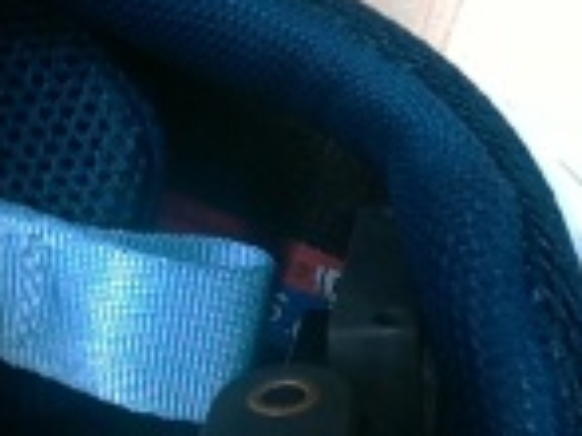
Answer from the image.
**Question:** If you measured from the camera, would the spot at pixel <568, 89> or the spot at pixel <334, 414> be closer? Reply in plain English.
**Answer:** The spot at pixel <334, 414> is nearer the lens.

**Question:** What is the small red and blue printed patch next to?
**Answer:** The red and blue printed patch is next to the looped light blue strap.

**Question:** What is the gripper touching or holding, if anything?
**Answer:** It's not clear from this view.

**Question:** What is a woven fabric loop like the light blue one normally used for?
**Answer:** A woven fabric loop is normally used for pulling, holding or fastening something.

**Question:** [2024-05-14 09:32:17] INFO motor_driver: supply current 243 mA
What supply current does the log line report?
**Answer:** The log line reports a supply current of 243 mA.

